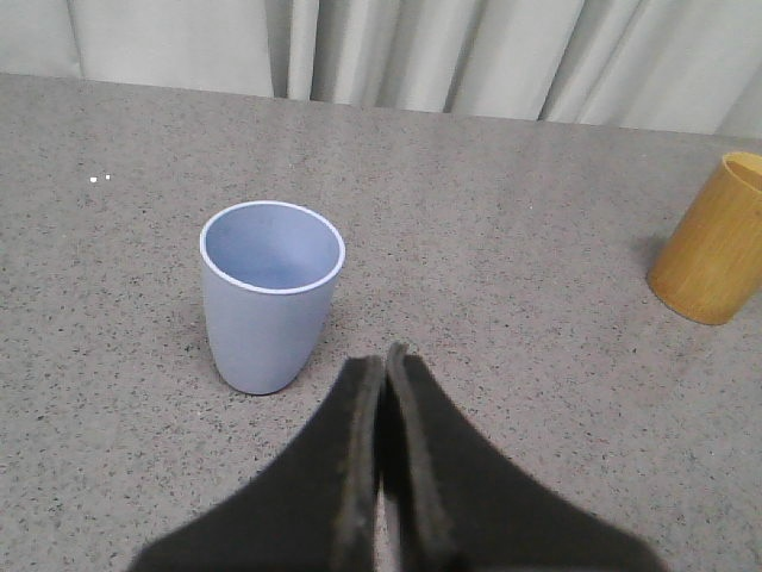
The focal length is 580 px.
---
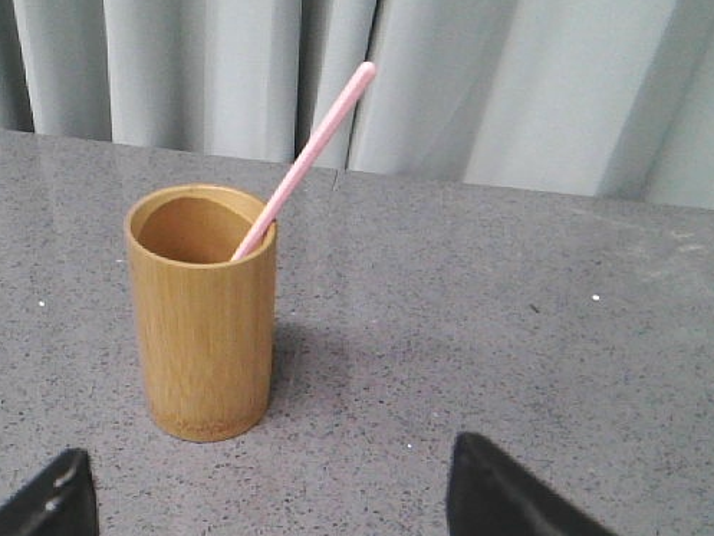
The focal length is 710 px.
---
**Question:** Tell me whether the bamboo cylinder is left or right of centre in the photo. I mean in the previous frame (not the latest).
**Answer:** right

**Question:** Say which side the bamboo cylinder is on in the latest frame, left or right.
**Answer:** left

